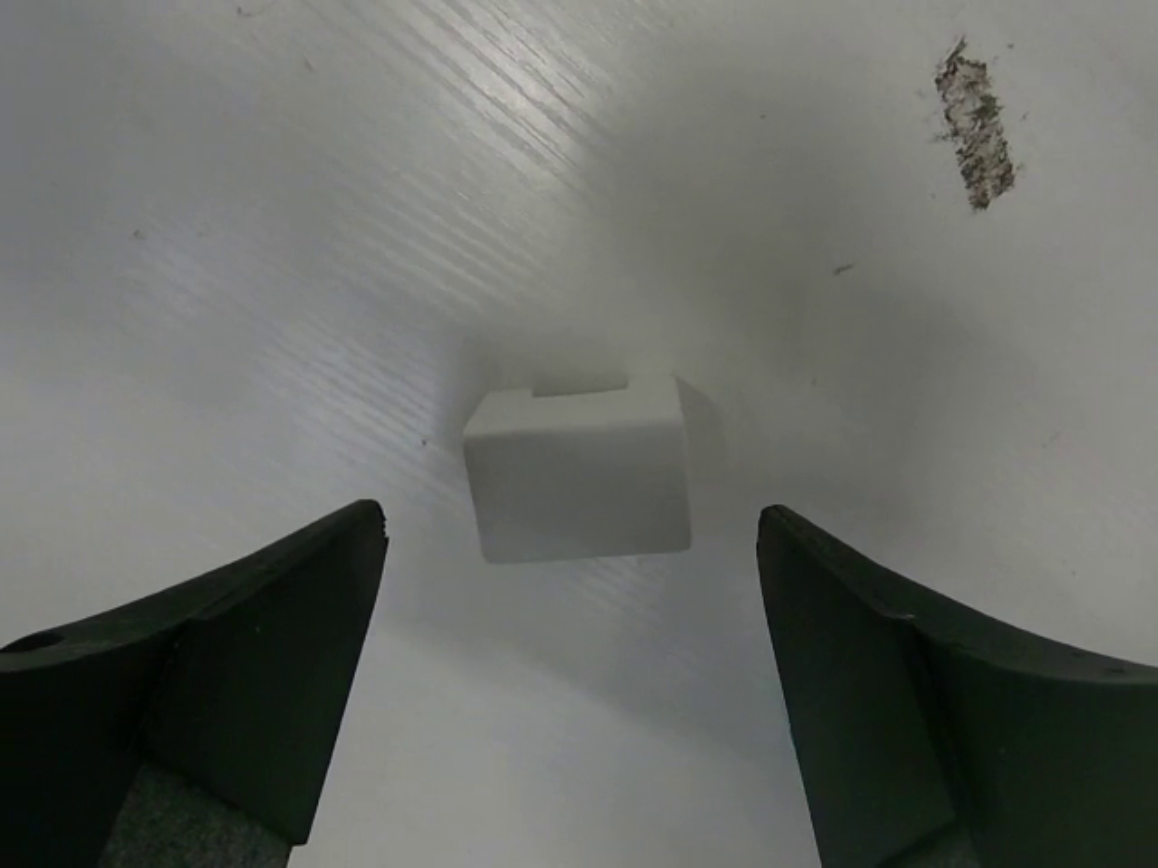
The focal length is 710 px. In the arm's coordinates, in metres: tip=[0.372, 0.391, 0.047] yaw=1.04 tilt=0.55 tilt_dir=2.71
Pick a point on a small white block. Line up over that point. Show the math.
Small white block: pixel (576, 474)
Going straight down, the gripper lands at: (567, 519)
Offset right in the image ~ 0.002 m
Offset up in the image ~ 0.010 m
Image right, in the arm's axes = (cos(yaw), sin(yaw)) = (cos(1.04), sin(1.04)) = (0.506, 0.862)
Image up, in the arm's axes = (-sin(yaw), cos(yaw)) = (-0.862, 0.506)
Move = offset right * image right + offset up * image up = 0.002 * (0.506, 0.862) + 0.010 * (-0.862, 0.506) = (-0.008, 0.007) m
New position = tip + move = (0.372, 0.391) + (-0.008, 0.007) = (0.364, 0.398) m
Distance to move = sqrt((-0.008)**2 + 0.007**2) = 0.011 m
Lined up before the move (within 0.02 m)? 0.011 < 0.02, so yes
